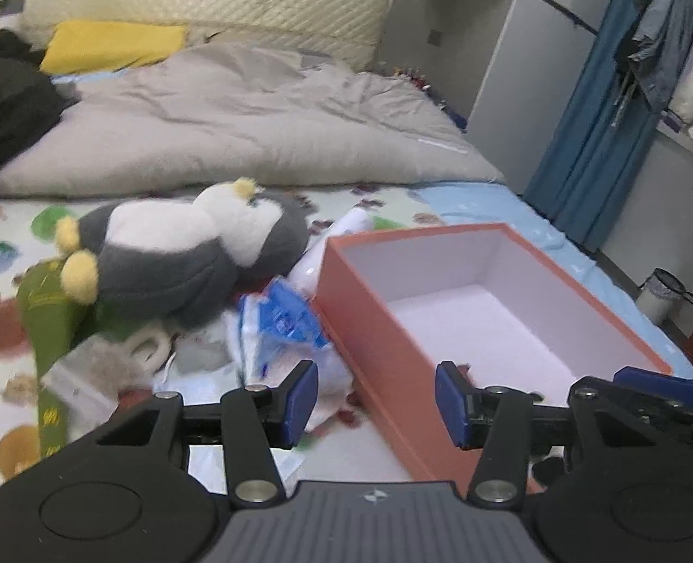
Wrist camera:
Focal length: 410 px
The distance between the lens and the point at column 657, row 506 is 4.3 centimeters.
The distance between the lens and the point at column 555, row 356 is 52.8 centimeters.
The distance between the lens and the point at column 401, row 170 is 84.8 centimeters.
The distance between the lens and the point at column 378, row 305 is 36.6 centimeters.
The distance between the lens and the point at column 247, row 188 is 47.9 centimeters.
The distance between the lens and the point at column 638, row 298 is 180.3 centimeters.
